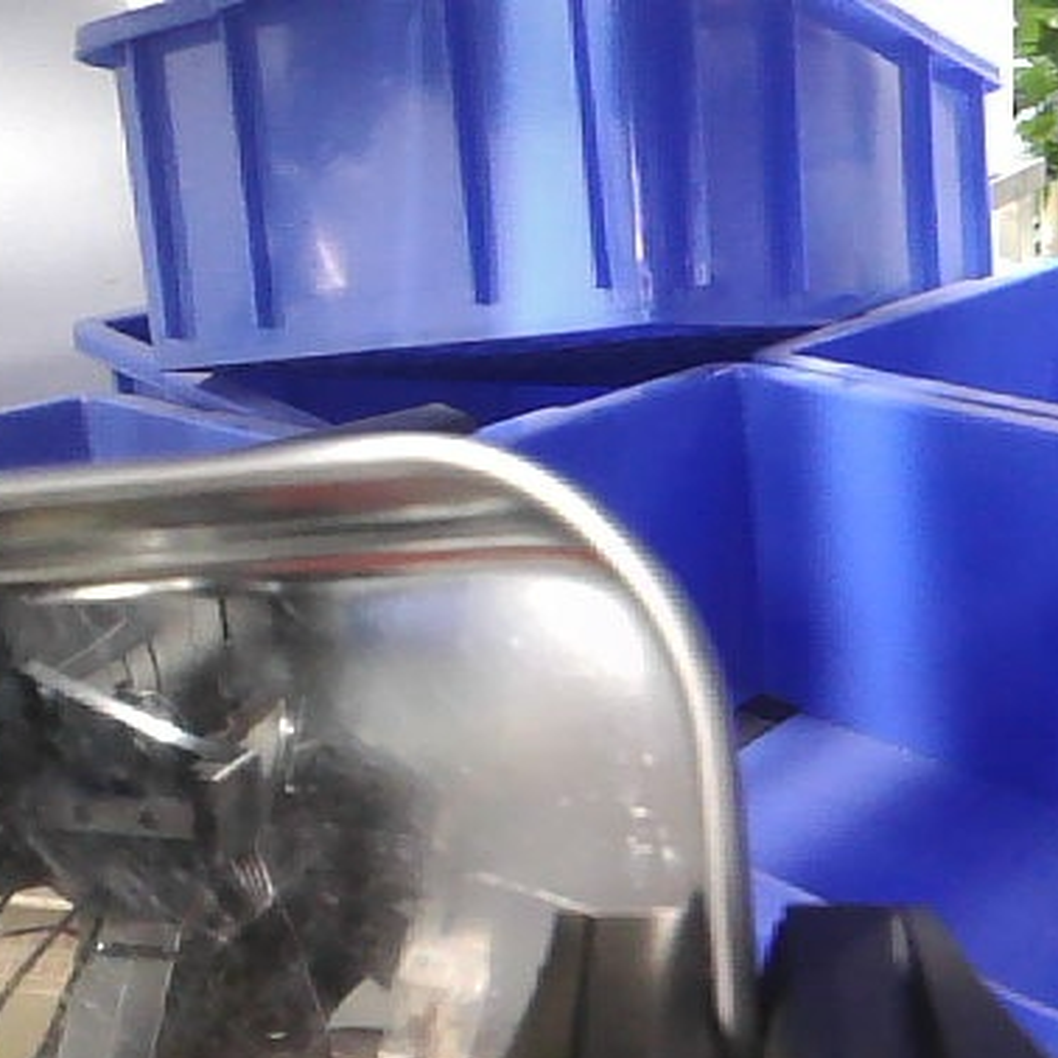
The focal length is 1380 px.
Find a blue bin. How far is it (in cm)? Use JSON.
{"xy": [373, 174], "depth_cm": 62.6}
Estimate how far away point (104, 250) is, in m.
0.958
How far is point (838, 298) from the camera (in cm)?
66.5
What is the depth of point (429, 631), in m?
0.159
